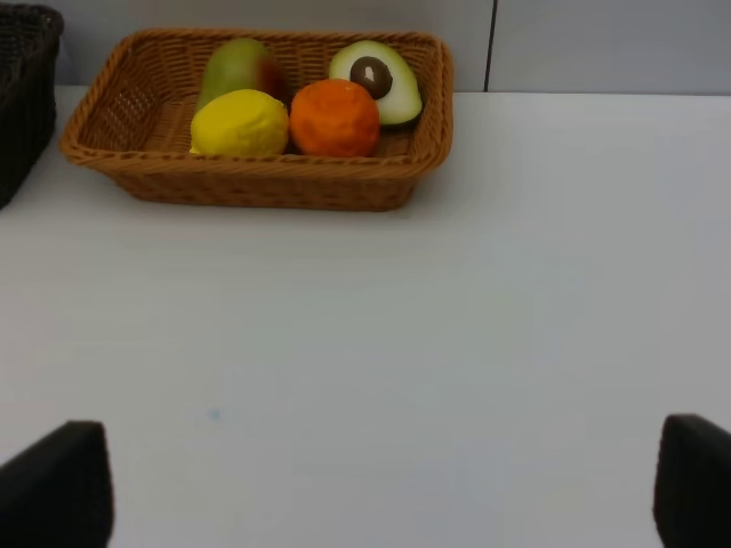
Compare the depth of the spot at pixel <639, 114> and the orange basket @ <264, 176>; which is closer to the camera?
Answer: orange basket @ <264, 176>
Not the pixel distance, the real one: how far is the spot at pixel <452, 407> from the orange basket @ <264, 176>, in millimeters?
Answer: 213
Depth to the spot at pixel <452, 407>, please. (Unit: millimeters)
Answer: 435
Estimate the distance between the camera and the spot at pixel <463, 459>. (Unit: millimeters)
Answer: 410
